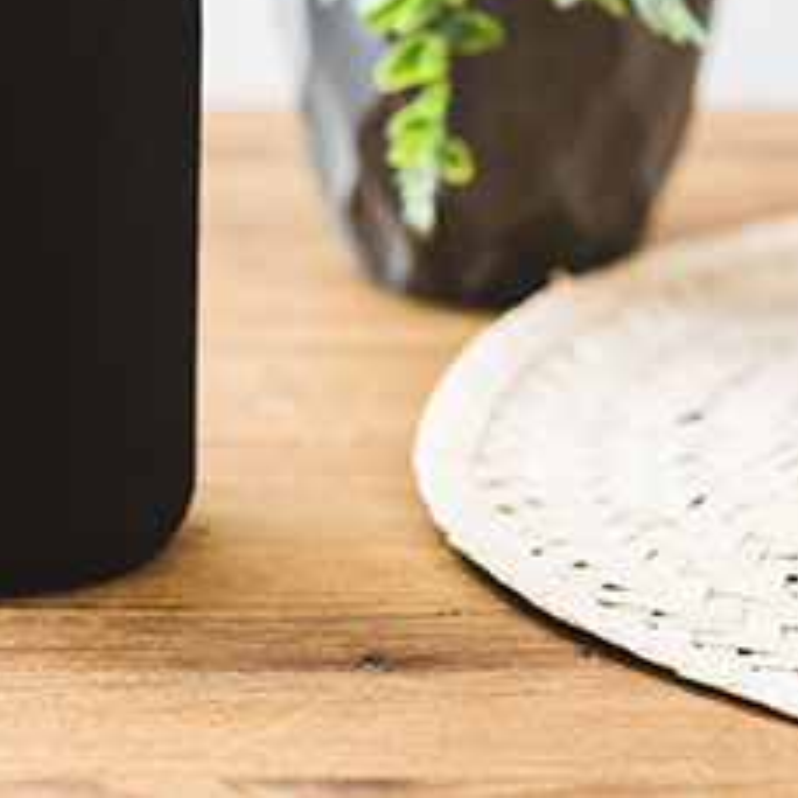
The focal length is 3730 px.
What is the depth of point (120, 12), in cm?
79.0
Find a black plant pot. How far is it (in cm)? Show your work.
Location: (509, 110)
Opposite edges: (302, 99), (684, 124)
Size in pixels = √((684 - 302)² + (124 - 99)²) = 383 px
Actual size ≈ 10.1 cm
Depth = focal length × actual size / size in pixels = 3730 × 10.1 / 383 = 98.4 cm
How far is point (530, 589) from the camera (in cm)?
80.9
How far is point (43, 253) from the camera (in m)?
0.793
